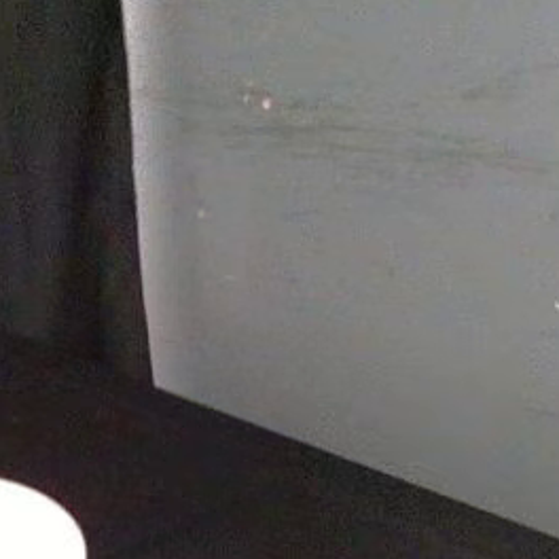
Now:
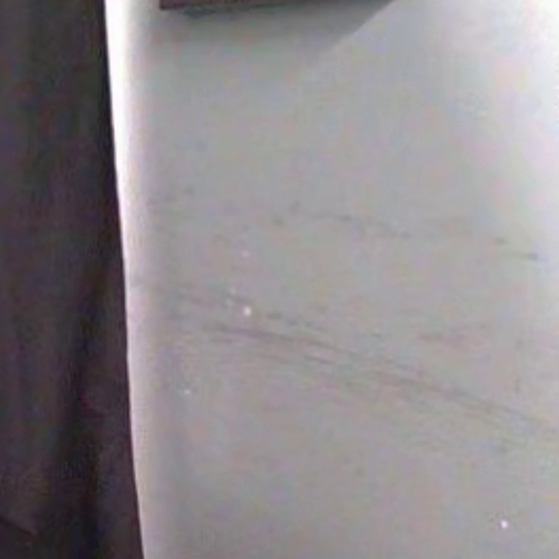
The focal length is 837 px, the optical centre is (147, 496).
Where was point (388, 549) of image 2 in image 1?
[425, 358]
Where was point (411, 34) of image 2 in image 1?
out of view
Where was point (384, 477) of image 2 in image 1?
[420, 273]
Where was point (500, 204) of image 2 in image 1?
out of view
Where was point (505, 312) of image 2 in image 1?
out of view
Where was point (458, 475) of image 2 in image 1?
[506, 256]
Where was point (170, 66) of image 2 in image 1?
out of view
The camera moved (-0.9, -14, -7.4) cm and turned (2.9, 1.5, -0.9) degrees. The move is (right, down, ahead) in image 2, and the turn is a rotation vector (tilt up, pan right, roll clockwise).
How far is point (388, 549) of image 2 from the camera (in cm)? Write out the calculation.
Match in image 1: (425, 358)
Lens distortion: small
Corrected for the turn = (425, 358) rotated by (-2.9, -1.5, 0.9) degrees = (401, 406)
Disparity in y = 406 - 549 = -143 px
Pixels from centre = 406 - 496 = -90 px
Depth = (focal length · move down - pixels from centre · move ahead) / disparity = (837 · (-14) - (-90) · (-7.4)) / (-143) = (-11718 - 666) / (-143) = -12384 / (-143) = 86.6 cm
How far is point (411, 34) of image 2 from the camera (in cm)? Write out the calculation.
Match in image 1: out of view, so can't triangulate
Estimated depth ≈ 69.8 cm
